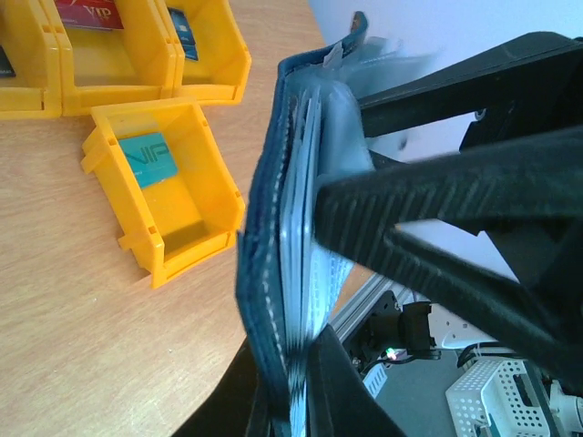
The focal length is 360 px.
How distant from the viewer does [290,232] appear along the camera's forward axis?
0.069m

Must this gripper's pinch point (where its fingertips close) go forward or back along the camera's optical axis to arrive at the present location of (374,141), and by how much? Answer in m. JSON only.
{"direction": "forward", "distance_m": 0.024}

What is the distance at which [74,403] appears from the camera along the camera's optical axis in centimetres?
31.9

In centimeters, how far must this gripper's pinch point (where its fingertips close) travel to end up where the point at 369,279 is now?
62.7

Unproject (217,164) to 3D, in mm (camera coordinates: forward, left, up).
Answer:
(406, 81, 59)

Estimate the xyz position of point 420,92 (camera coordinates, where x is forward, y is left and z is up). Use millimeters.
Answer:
(101, -37, 35)

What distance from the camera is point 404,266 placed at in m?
0.081

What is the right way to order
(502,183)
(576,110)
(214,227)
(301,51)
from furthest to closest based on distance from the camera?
(301,51) → (214,227) → (576,110) → (502,183)

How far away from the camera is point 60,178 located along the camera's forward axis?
0.355 meters

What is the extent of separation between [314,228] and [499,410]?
3.537 feet

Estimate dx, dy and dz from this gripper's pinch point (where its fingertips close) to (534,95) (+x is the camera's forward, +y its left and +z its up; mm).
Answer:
(7, -71, 69)

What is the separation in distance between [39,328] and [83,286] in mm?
49

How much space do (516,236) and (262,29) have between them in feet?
2.118

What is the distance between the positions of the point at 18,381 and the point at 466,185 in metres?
0.376

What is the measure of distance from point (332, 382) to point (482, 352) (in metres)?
0.960

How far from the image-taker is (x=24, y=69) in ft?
1.098

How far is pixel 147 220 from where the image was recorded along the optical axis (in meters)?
0.329

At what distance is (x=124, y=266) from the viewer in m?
0.379

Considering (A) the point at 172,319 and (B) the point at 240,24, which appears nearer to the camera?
(A) the point at 172,319

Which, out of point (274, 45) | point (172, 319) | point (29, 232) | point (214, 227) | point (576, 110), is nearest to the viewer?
point (576, 110)

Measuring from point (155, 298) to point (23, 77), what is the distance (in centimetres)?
25.5

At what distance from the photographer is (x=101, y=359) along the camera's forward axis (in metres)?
0.342

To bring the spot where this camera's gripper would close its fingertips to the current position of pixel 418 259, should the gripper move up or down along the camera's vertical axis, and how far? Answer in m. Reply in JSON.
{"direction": "up", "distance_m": 0.024}

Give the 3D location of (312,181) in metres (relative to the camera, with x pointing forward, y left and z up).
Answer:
(0.075, -0.005, 0.007)

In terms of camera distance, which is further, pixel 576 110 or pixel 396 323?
pixel 396 323

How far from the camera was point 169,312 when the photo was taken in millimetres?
401

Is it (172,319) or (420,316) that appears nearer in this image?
(172,319)
